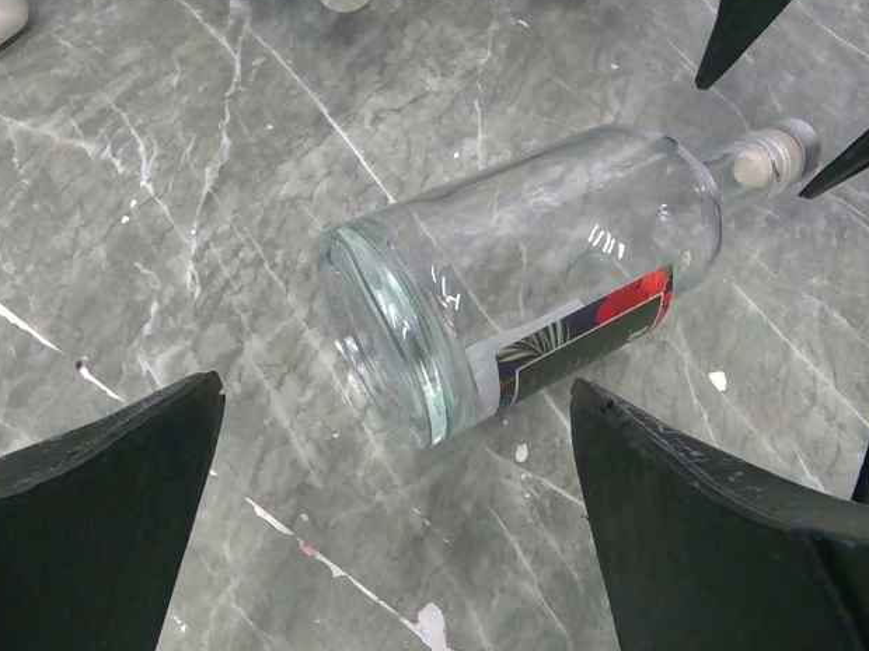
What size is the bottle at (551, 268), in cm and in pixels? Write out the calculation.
Physical size ≈ 24.4 cm
Edges: (342, 352), (816, 163)
Apparent size = sqrt((816 - 342)^2 + (352 - 163)^2) = 510 px
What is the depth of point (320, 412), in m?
0.269
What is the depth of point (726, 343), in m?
0.302
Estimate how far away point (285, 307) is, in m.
0.291
